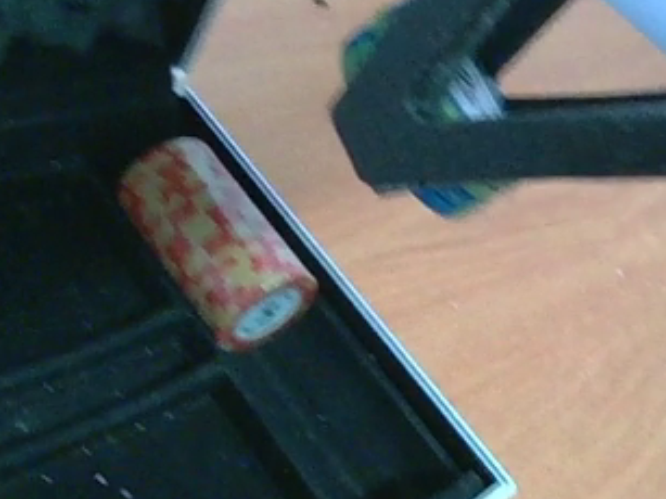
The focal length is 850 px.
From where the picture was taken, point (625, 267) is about 439 mm away.
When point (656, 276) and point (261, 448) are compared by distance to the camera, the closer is point (261, 448).
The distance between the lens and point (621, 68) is 610 mm.
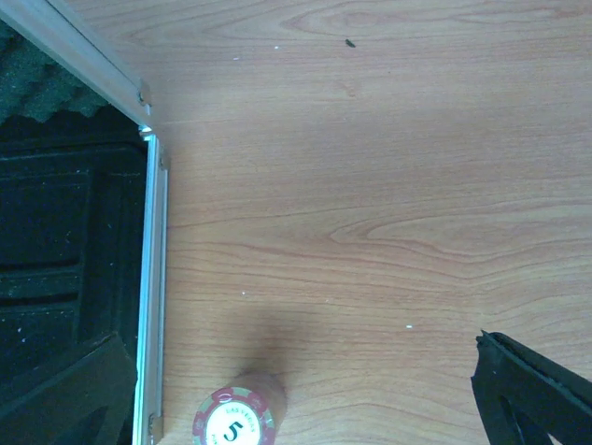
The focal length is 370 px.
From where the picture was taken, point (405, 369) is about 239 mm away.
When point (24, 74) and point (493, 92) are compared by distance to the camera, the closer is point (24, 74).
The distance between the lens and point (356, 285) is 256 mm.
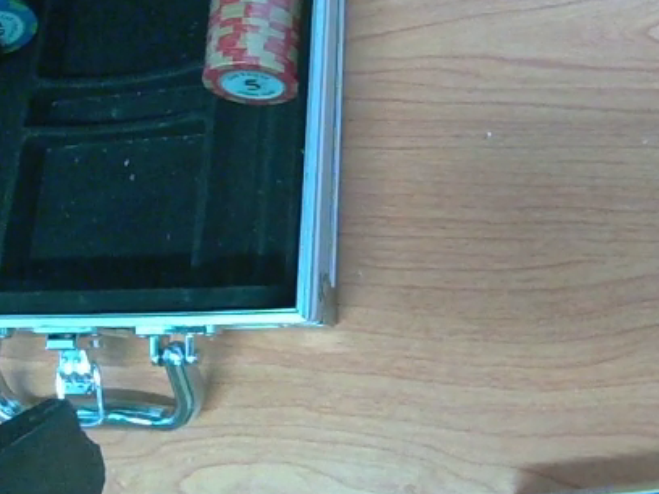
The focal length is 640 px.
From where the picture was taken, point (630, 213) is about 224 mm away.
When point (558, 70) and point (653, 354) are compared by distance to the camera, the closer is point (653, 354).
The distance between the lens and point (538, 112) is 244 mm.
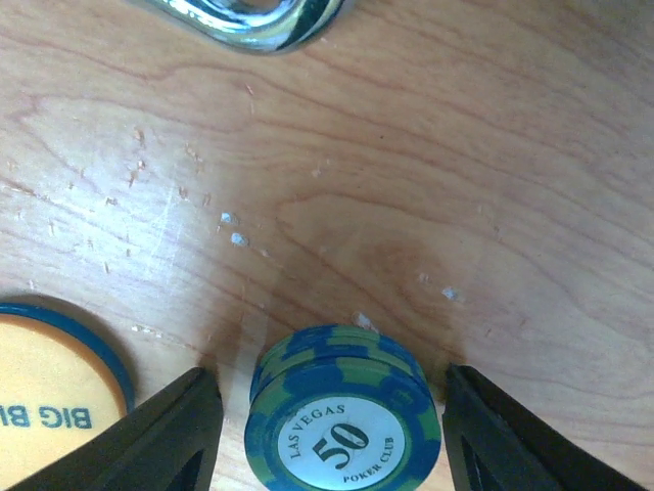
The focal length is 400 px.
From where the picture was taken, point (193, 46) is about 71 mm away.
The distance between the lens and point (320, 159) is 78 mm.
